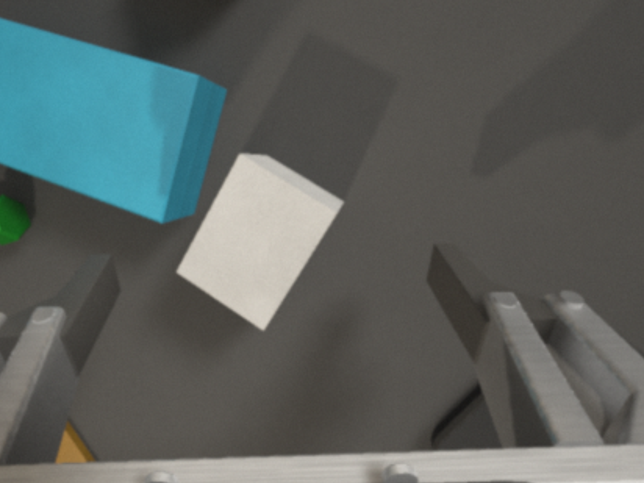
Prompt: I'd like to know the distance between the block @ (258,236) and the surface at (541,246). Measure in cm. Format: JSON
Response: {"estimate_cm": 9.9}

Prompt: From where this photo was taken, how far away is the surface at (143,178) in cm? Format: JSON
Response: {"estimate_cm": 13.1}

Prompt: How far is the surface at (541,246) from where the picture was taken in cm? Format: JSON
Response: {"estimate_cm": 15.0}

